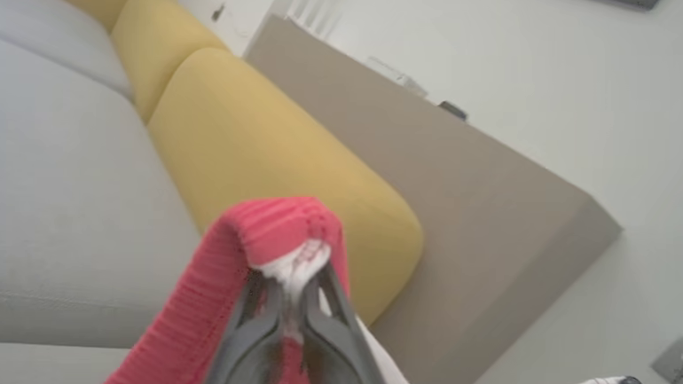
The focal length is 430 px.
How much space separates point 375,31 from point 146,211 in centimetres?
126.4

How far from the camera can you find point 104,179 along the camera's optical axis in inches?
34.15

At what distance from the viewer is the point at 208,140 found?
119.9cm

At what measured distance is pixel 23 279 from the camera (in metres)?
0.537

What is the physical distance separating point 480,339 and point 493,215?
0.264m

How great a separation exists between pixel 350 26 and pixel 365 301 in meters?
1.373

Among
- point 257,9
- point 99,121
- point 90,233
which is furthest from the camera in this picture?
point 257,9

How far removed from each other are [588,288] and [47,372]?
3.449 ft

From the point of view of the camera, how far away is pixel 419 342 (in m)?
0.941

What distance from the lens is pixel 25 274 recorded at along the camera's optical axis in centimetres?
54.3

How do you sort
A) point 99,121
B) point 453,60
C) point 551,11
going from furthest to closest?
point 453,60 → point 551,11 → point 99,121

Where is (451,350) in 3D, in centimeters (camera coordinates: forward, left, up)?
(89.2, -22.2, -32.4)

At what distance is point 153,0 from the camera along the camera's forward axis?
2.167m

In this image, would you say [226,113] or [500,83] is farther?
[500,83]

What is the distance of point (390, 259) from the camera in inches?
34.61

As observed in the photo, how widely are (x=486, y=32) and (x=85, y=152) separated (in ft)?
3.959

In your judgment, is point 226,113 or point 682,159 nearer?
point 682,159

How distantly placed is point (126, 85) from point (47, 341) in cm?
132.9

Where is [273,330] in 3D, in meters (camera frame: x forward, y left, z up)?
(0.077, 0.012, -0.025)

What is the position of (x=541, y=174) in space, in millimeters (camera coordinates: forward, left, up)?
(890, -385, 33)

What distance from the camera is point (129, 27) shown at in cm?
216.7

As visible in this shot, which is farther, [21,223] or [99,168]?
[99,168]

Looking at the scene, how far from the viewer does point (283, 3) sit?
6.258ft
